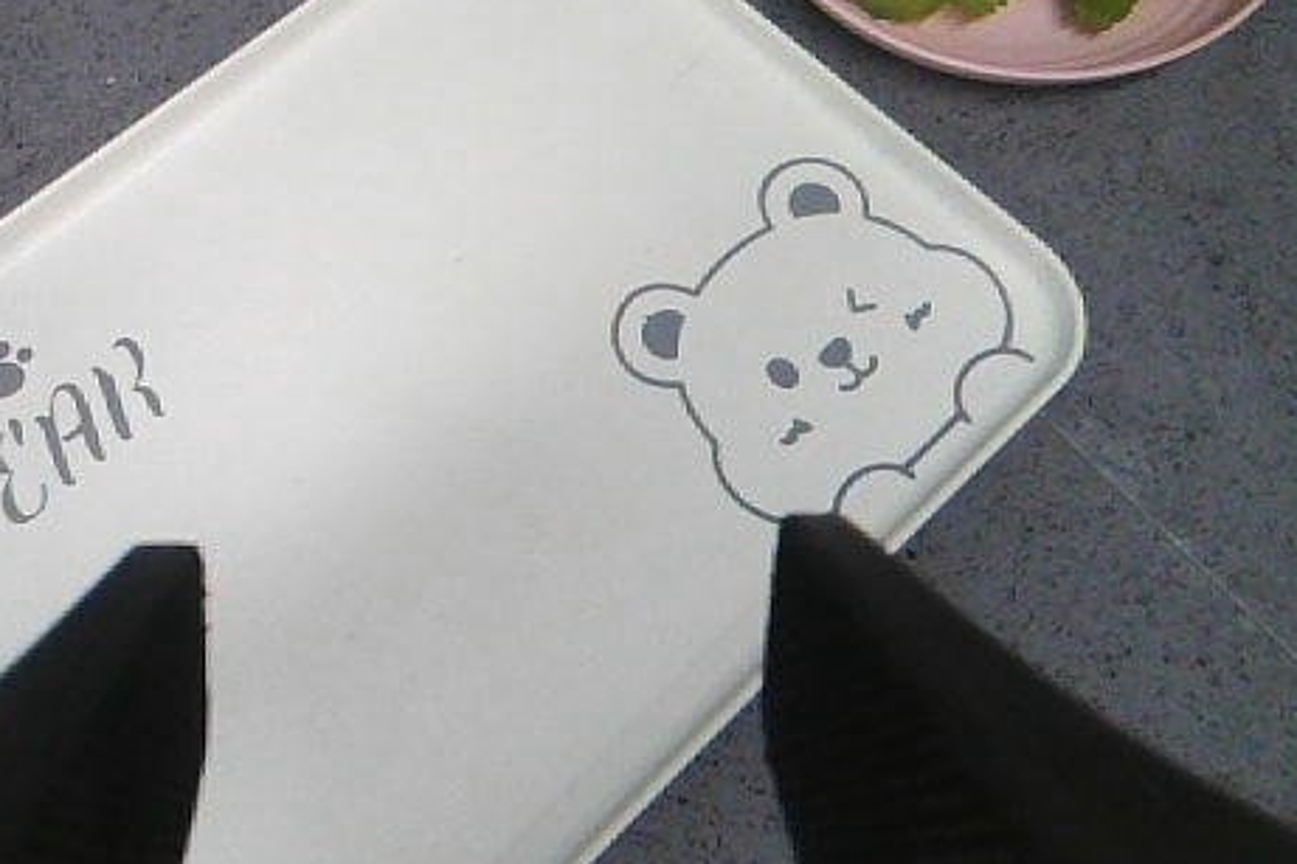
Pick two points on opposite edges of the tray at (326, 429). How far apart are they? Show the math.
True size ≈ 25.9 cm
Endpoints: (68, 174), (673, 771)
Apparent size = √((673 − 68)² + (771 − 174)²) = 850 px
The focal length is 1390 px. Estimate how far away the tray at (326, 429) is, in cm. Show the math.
Depth = focal length × true size / apparent size = 1390 × 25.9 / 850 = 42.4 cm
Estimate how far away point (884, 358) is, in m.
0.428
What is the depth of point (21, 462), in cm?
41.9
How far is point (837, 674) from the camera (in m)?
0.102
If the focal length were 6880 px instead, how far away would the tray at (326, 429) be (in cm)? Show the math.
Depth = focal length × true size / apparent size = 6880 × 25.9 / 850 = 209.6 cm
